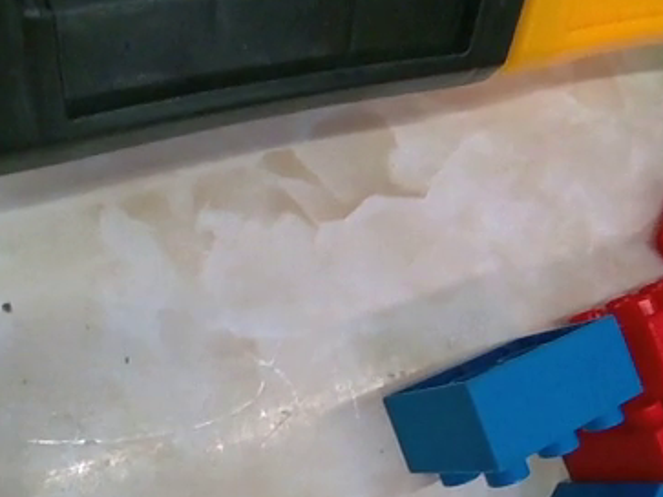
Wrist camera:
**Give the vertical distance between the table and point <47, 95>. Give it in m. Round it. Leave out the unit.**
0.04

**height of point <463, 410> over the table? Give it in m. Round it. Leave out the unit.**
0.03

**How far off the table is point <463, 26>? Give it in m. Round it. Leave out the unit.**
0.04

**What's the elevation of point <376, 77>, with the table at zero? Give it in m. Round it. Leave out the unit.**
0.03

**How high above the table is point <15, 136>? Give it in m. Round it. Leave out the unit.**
0.03

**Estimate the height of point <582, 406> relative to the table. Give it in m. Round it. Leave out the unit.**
0.03

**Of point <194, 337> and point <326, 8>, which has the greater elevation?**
point <326, 8>

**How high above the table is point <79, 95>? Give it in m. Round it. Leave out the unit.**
0.04

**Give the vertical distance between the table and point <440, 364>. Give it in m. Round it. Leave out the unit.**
0.00

